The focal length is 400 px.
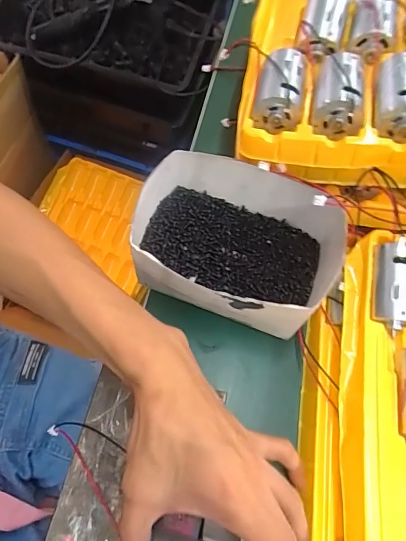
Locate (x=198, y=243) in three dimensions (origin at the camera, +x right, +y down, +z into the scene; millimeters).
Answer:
(-4, -24, 356)

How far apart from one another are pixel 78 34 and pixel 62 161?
10.07 inches

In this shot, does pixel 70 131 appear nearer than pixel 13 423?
No

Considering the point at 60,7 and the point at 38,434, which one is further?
the point at 60,7

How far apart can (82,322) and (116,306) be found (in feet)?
0.079

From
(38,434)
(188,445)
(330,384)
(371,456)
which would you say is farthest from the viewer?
(38,434)

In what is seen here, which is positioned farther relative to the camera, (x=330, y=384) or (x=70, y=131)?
(x=70, y=131)

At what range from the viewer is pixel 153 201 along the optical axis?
0.330 meters

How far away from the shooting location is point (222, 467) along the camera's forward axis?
0.226 meters

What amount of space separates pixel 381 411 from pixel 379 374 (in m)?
0.025

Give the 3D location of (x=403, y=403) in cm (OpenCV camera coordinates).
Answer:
(13.2, 8.8, 26.9)

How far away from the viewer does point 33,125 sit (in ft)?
2.934

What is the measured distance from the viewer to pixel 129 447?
24.0 centimetres

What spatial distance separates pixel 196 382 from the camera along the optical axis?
0.843 ft

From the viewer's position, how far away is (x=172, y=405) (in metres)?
0.239

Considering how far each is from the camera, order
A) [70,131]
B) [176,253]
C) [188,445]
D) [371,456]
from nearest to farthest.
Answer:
[188,445] → [371,456] → [176,253] → [70,131]

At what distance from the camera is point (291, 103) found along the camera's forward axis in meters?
0.275

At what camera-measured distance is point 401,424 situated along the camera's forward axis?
10.41 inches

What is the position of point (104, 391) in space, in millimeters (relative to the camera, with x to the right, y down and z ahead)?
(-75, 92, 307)

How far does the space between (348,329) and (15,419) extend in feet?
1.044

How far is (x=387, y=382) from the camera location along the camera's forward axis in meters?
0.282

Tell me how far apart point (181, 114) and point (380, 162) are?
529 mm

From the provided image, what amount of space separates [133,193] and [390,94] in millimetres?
671
